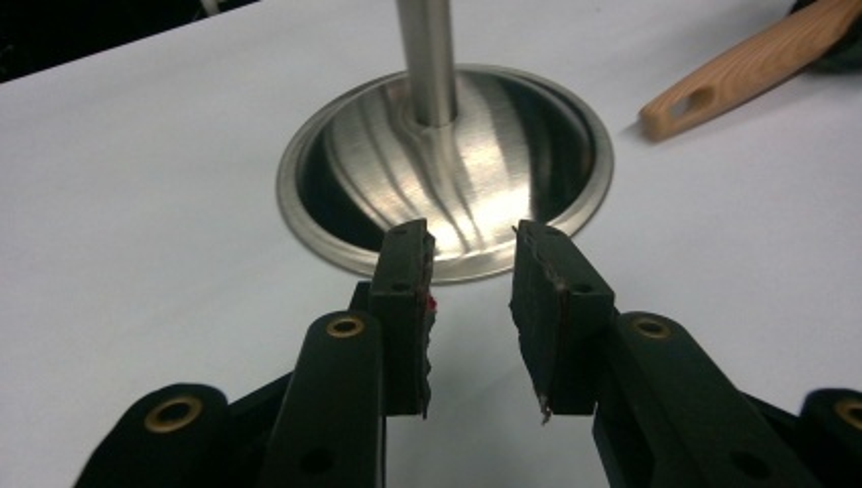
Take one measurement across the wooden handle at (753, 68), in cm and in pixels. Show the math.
Actual size ≈ 2.2 cm
Edge pixels: (740, 45), (766, 89)
Apparent size = √((766 − 740)² + (89 − 45)²) = 51 px
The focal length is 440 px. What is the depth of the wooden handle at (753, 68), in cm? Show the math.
Depth = focal length × actual size ÷ apparent size = 440 × 2.2 ÷ 51 = 19.0 cm
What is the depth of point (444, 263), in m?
0.15
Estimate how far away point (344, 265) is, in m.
0.16
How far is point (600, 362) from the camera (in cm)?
7.2
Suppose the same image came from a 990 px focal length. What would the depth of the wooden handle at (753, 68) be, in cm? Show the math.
Depth = focal length × actual size ÷ apparent size = 990 × 2.2 ÷ 51 = 42.7 cm
